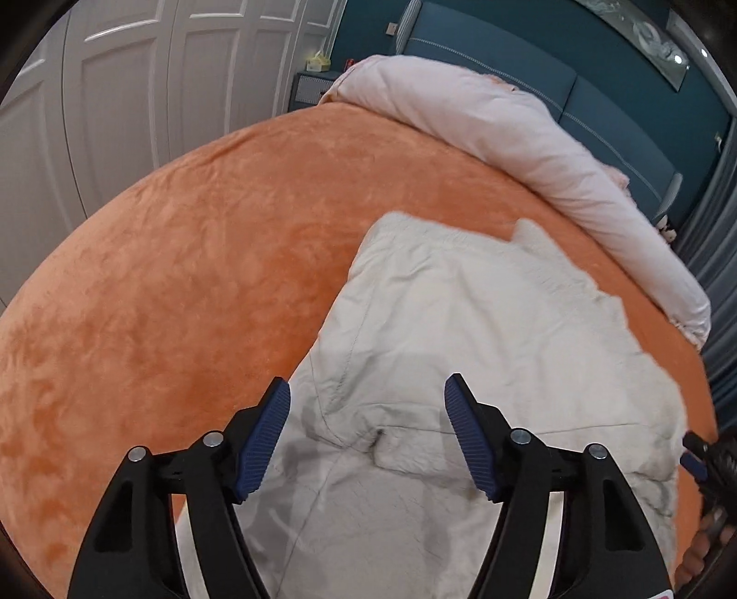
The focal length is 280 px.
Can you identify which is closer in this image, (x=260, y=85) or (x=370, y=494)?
(x=370, y=494)

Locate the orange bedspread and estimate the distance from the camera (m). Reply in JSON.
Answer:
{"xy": [185, 276], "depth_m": 0.181}

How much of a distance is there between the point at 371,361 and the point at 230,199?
21.8cm

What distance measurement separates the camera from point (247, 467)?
6.6 centimetres

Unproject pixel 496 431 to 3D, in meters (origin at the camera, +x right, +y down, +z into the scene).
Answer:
(0.040, 0.038, 0.078)

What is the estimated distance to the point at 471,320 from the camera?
179mm

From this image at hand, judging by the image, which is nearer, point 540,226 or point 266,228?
point 266,228

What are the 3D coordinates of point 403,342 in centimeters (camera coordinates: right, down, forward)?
(2.0, 1.9, 16.9)

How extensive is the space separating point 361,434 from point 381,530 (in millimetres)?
61

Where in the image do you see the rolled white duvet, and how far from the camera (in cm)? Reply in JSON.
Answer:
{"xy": [506, 124], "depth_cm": 50.5}

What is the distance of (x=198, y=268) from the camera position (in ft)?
0.621

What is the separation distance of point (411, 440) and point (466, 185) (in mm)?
444

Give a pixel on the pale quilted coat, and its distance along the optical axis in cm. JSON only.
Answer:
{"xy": [483, 349], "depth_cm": 17.0}

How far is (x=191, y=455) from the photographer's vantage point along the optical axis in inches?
2.43

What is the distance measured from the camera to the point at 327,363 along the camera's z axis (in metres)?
0.158

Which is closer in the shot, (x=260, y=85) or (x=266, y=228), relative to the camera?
(x=266, y=228)

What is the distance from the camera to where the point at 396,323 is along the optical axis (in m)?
0.175

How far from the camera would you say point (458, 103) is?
1.704 feet

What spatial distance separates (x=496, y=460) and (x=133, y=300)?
232 mm

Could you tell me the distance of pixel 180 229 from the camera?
0.206 m
